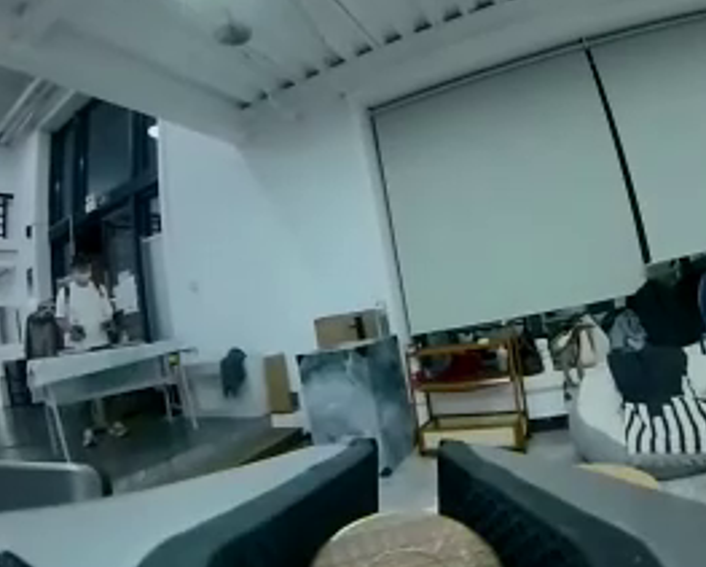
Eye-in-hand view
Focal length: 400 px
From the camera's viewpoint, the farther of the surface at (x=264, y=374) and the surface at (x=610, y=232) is the surface at (x=264, y=374).
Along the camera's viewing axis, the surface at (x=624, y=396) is 1.9 metres out.
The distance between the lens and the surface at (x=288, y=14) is 2.3 metres.
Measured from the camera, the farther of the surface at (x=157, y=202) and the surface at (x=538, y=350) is the surface at (x=157, y=202).
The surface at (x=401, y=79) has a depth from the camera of 2.8 metres.
